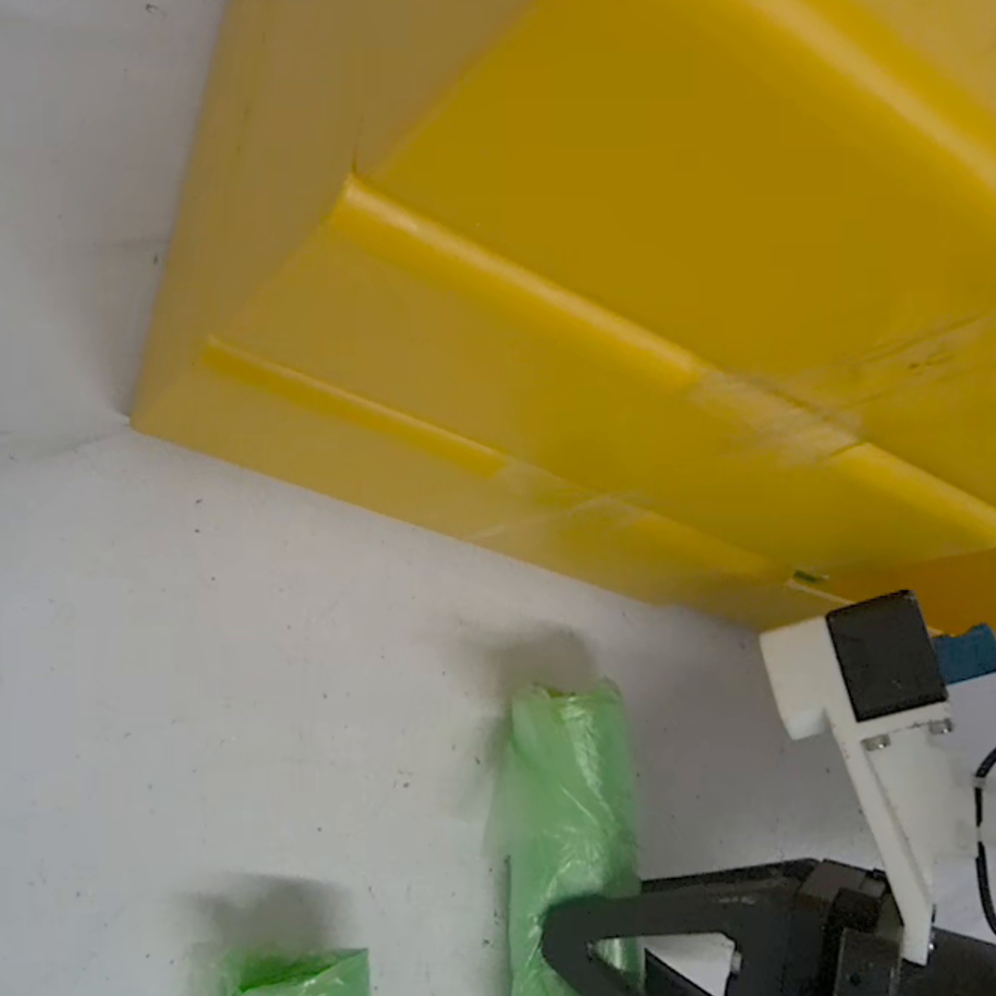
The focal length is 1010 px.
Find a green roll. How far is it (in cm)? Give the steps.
Location: (565, 808)
Endpoints: (507, 870), (637, 866)
Apparent size = sqrt((637 - 507)**2 + (870 - 866)**2) = 130 px
Physical size ~ 4.1 cm
Depth = focal length * physical size / apparent size = 1010 * 4.1 / 130 = 31.9 cm
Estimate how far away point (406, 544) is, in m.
0.338
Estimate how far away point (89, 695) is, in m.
0.275
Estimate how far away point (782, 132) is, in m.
0.139
